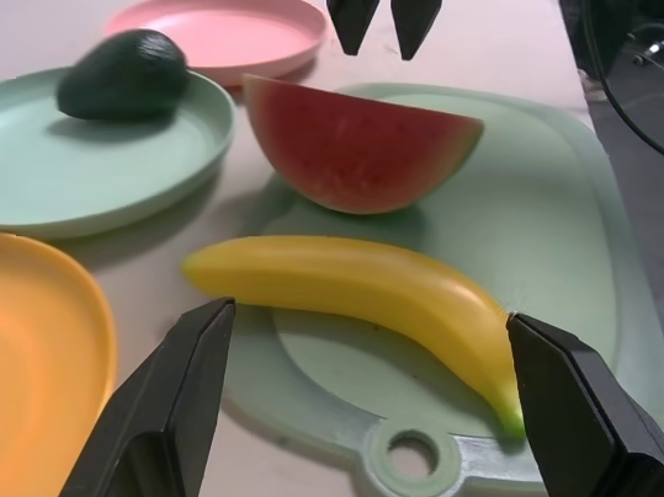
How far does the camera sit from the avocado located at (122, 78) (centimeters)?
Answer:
32.4 centimeters
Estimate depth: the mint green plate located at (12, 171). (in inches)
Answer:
12.2 inches
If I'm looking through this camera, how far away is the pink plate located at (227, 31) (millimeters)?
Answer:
480 millimeters
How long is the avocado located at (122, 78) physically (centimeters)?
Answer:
8.5 centimeters
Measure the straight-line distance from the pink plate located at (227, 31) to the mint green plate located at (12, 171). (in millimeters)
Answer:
271 millimeters
